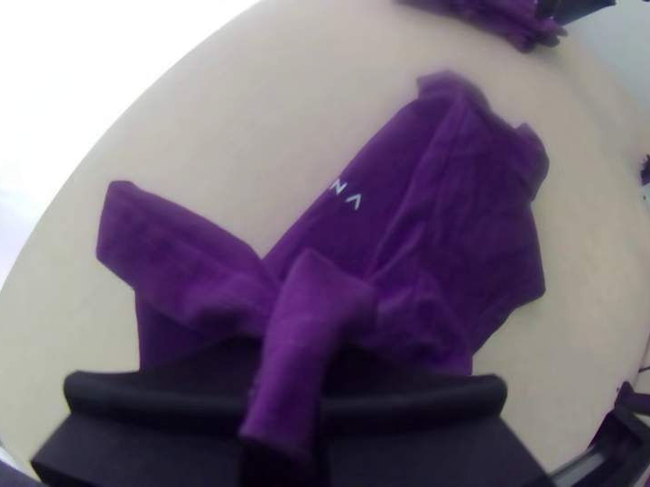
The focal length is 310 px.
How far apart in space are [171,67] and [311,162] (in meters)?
0.227

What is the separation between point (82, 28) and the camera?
0.250m

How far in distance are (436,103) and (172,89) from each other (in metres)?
0.281

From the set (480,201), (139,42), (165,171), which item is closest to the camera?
(480,201)

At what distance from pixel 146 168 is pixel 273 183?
0.448 ft

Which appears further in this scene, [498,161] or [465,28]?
[465,28]

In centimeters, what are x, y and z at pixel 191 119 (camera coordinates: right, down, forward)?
(-13.6, -13.2, 28.7)

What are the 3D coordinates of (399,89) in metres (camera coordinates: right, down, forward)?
(0.085, -0.165, 0.302)

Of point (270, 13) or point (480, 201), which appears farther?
point (270, 13)

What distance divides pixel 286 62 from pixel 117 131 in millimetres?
210

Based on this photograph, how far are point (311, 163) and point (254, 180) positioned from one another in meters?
0.055

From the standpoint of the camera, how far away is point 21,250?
0.247 m

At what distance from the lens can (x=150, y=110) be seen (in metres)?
0.290

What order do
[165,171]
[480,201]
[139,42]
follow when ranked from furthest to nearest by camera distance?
1. [139,42]
2. [165,171]
3. [480,201]

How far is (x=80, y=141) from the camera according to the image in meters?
0.295

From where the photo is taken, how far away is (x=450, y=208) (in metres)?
0.220

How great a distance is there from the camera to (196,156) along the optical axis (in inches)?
10.89

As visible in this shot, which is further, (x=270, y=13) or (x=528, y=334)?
(x=270, y=13)

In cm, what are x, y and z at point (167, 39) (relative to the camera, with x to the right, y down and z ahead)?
(-21.0, -29.3, 32.7)

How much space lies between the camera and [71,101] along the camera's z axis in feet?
0.993

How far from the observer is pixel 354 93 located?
298mm

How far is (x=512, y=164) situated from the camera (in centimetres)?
23.5

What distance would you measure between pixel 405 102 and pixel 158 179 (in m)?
0.266
